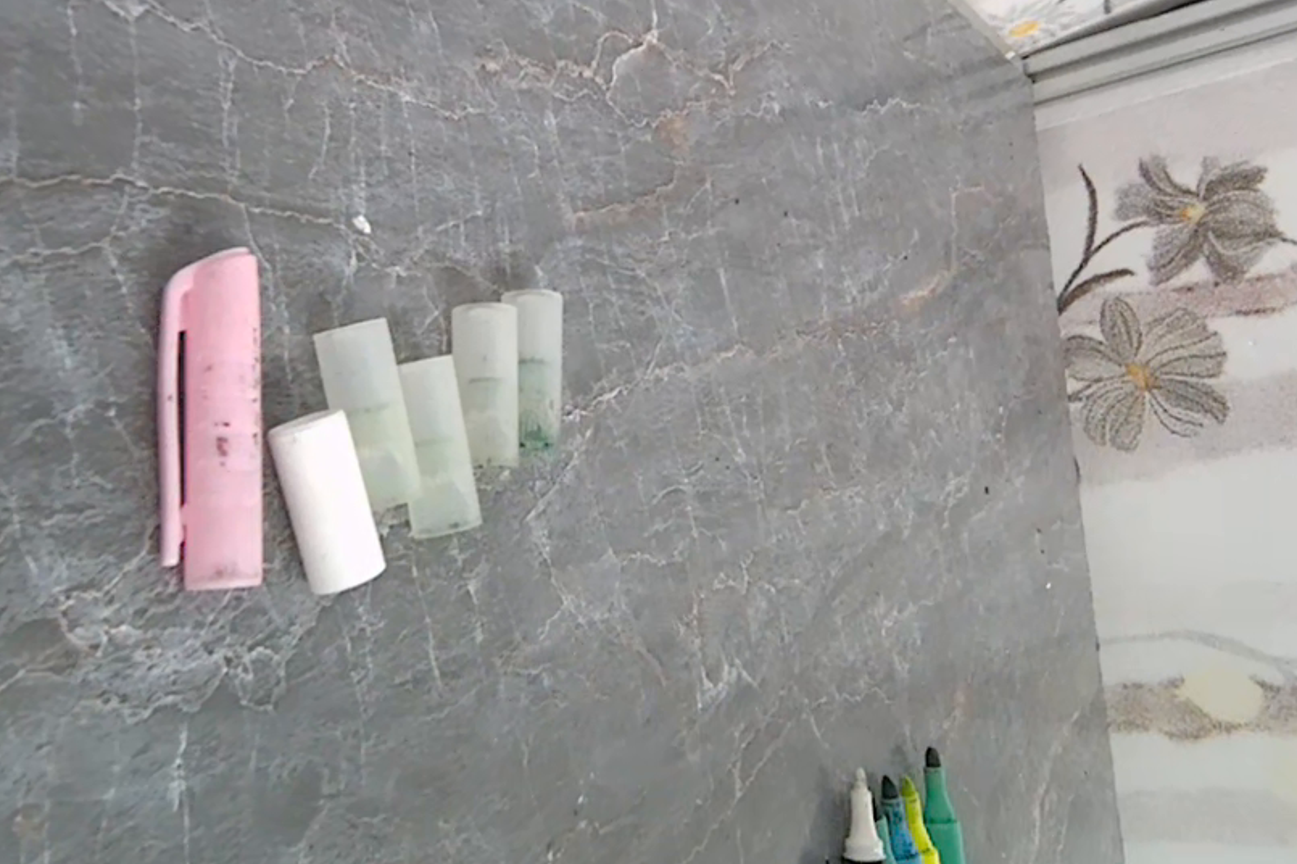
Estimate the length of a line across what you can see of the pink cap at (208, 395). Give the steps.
Physical span ≈ 5.5 cm
Endpoints: (205, 259), (213, 589)
Apparent span = sqrt((213 - 205)^2 + (589 - 259)^2) = 330 px
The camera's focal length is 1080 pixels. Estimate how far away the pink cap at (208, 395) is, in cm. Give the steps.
Distance = focal length * physical span / apparent span = 1080 * 5.5 / 330 = 18.0 cm
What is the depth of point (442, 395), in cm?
23.3
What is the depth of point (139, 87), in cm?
20.0
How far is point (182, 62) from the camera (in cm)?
20.7
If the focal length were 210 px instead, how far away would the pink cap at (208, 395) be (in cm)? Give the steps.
Distance = focal length * physical span / apparent span = 210 * 5.5 / 330 = 3.5 cm
